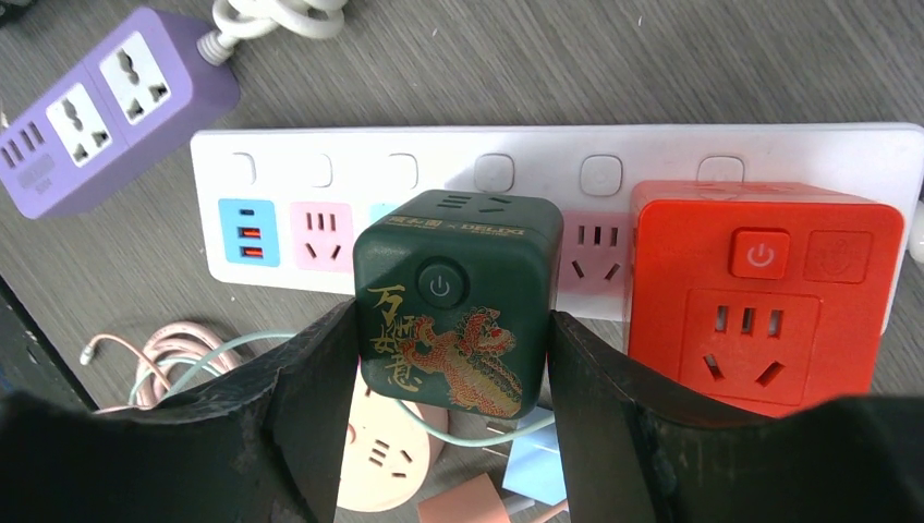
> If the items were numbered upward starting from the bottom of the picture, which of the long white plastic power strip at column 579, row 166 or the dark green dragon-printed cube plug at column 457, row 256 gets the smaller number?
the dark green dragon-printed cube plug
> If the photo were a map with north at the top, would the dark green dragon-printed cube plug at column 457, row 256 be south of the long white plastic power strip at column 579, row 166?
yes
